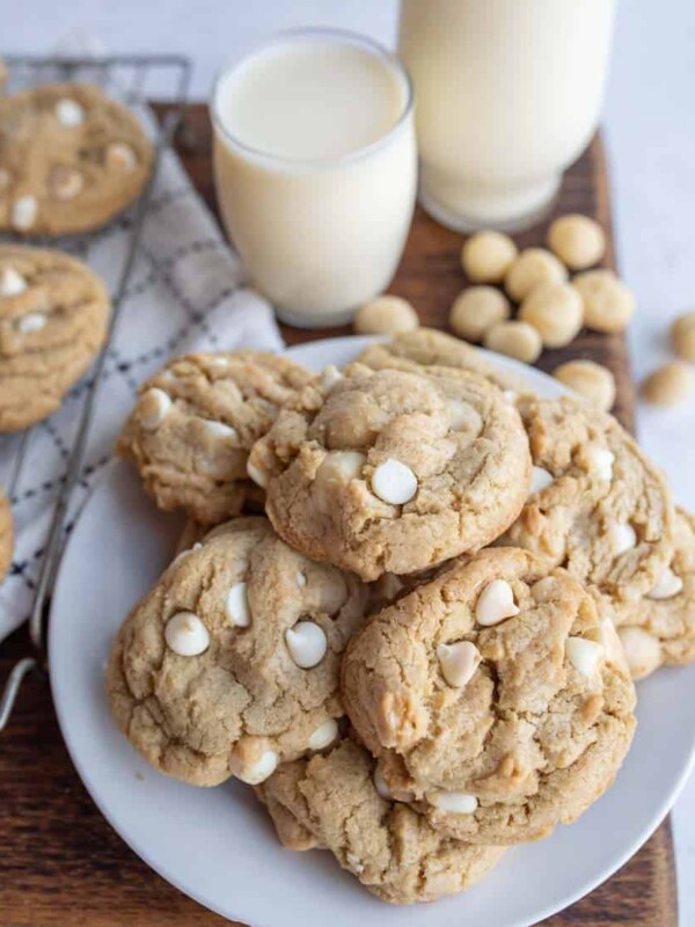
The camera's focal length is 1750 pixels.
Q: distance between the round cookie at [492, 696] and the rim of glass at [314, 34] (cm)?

24.3 centimeters

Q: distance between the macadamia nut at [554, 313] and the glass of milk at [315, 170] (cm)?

9.4 centimeters

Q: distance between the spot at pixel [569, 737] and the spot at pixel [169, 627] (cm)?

10.8 centimeters

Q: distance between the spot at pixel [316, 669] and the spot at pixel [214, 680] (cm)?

2.7 centimeters

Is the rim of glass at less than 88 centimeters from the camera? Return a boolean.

true

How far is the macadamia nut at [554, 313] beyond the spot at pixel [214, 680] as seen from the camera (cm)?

11.8 centimeters

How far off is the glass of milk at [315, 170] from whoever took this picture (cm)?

54.0 centimeters

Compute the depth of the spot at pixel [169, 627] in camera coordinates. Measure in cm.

46.0 centimeters

